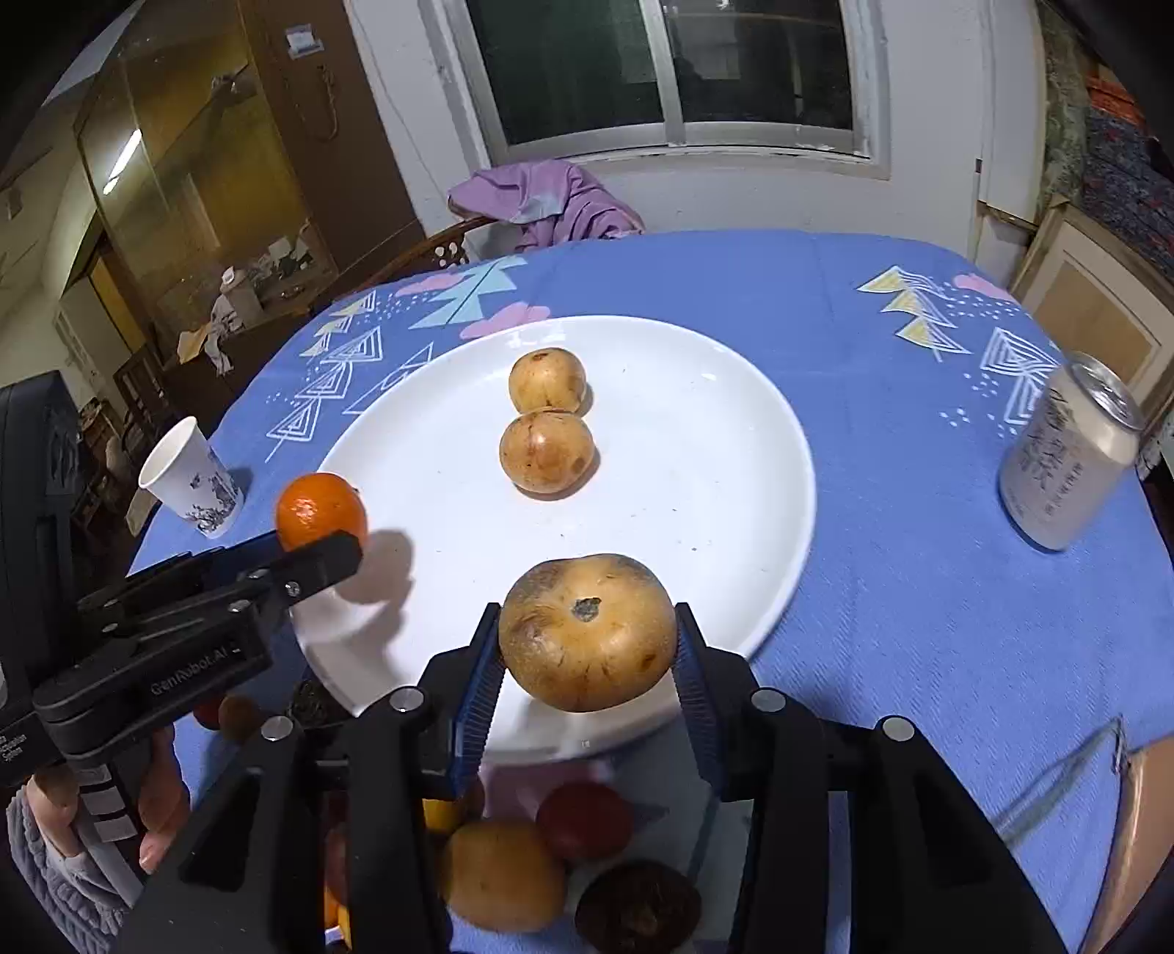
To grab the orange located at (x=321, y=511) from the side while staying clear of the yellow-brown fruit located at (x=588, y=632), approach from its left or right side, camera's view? Left.
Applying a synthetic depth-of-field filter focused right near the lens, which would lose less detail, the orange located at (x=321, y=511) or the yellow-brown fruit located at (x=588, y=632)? The yellow-brown fruit.
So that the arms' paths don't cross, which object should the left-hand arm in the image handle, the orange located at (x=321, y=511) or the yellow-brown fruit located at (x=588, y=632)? The orange.
